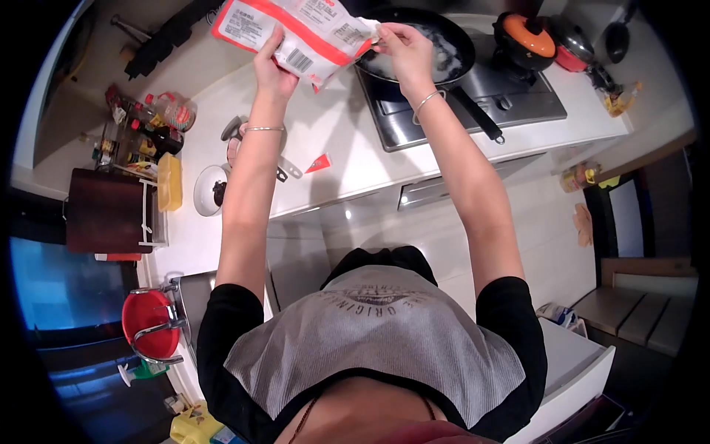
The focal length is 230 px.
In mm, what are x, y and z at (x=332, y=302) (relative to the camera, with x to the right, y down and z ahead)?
(-31, 107, 262)

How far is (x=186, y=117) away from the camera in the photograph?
650 millimetres

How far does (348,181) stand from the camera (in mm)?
580

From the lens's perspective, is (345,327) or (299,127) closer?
(345,327)

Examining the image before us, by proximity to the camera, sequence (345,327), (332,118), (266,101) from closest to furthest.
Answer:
(345,327) < (266,101) < (332,118)

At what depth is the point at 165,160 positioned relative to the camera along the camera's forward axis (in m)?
0.62

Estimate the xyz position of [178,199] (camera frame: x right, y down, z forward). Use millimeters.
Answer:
(-681, -57, 664)

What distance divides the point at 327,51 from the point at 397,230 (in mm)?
1219

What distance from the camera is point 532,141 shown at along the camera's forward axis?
504 millimetres

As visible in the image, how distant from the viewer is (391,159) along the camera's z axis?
0.57 m

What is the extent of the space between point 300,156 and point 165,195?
0.55 meters

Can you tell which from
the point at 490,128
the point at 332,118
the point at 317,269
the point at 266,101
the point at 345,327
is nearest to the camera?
the point at 345,327

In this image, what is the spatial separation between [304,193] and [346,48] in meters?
0.41

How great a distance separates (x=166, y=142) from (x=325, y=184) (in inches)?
27.83

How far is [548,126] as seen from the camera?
1.573 feet

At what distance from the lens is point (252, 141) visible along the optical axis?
294mm

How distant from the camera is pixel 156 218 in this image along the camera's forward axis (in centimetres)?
69.2

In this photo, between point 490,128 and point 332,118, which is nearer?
point 490,128

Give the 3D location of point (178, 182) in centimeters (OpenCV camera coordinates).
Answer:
(-69.7, -12.1, 67.4)

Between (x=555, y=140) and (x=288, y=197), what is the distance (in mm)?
852

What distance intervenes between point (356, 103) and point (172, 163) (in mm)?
730

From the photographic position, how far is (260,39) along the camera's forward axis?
0.22 meters
